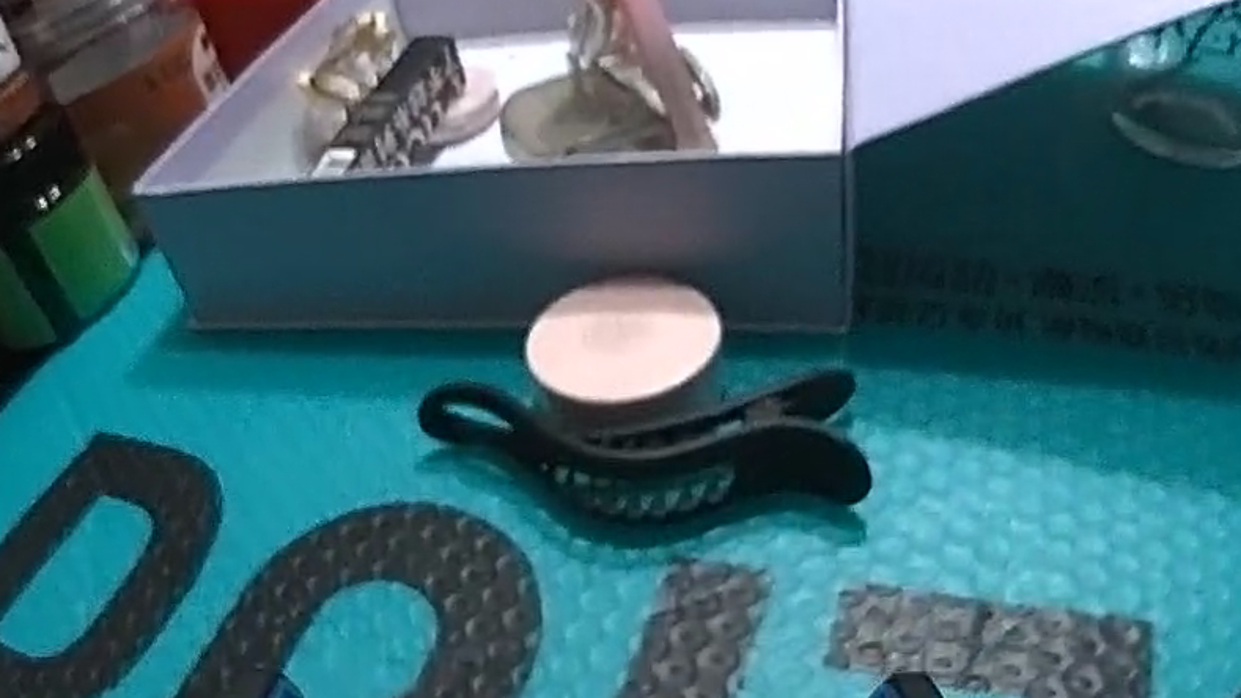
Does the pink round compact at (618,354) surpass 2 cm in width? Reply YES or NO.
YES
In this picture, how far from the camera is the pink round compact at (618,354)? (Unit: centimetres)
24.0 cm
